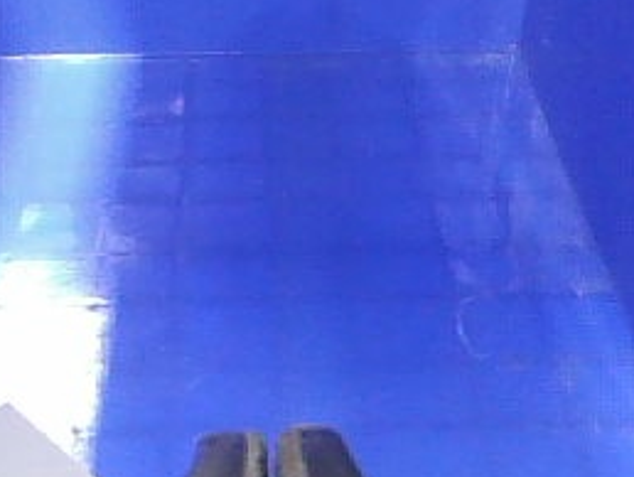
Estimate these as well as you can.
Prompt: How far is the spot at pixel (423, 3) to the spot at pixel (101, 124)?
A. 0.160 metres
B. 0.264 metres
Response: A

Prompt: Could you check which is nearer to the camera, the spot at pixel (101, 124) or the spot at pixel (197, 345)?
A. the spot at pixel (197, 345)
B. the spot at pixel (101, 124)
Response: A

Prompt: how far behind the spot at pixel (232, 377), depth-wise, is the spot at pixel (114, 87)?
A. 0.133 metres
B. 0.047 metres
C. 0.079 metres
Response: A

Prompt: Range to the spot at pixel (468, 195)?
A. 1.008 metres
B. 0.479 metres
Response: B

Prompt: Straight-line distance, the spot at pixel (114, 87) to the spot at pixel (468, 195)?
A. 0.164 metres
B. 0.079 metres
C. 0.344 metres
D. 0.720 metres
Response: A

